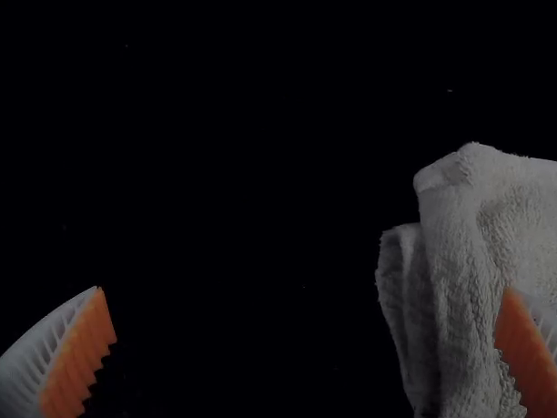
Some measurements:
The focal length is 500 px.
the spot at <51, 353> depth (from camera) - 9.8 cm.
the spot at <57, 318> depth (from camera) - 10.9 cm.
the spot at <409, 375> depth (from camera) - 16.2 cm.
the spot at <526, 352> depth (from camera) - 10.3 cm.
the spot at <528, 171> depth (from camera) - 18.9 cm.
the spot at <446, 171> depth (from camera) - 18.6 cm.
